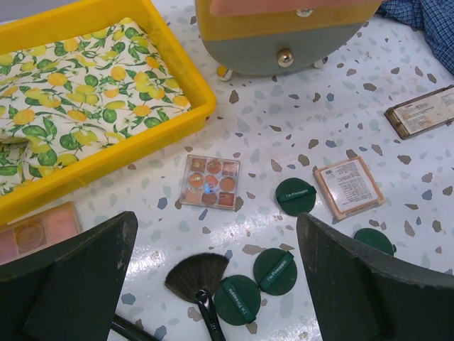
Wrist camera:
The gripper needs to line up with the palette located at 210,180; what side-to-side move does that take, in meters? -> Lining my fingers up with the palette located at 210,180 takes a sideways move of 0.018 meters left.
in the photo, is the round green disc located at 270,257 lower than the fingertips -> Yes.
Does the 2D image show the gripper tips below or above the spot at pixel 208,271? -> The gripper tips appear above the spot at pixel 208,271 in the 2D image.
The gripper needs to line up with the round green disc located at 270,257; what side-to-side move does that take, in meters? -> Lining my fingers up with the round green disc located at 270,257 takes a sideways move of 0.055 meters right.
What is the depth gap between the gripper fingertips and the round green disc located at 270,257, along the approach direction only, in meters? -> Along where the gripper points, the separation between its tips and the round green disc located at 270,257 is 0.062 meters.
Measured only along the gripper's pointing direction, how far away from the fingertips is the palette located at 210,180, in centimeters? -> The remaining forward travel before the fingers are even with the palette located at 210,180 is 15.0 centimeters.
